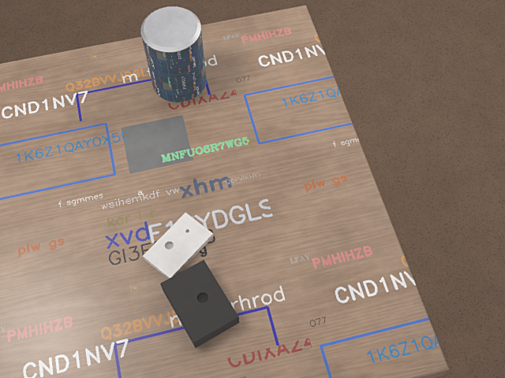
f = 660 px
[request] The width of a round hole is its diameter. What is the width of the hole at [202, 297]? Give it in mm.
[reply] about 12 mm
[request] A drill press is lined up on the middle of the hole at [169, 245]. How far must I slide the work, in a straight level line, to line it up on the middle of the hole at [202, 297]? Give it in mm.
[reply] about 81 mm
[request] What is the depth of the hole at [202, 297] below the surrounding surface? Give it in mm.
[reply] about 5 mm
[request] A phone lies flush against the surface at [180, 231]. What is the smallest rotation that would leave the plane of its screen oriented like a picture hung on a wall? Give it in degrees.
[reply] about 90 degrees
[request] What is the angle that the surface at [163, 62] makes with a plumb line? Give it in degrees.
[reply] about 0 degrees
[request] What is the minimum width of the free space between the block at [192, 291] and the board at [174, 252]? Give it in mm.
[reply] about 4 mm
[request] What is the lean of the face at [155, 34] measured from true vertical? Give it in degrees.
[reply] about 90 degrees
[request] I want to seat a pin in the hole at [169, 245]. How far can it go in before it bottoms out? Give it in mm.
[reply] about 7 mm
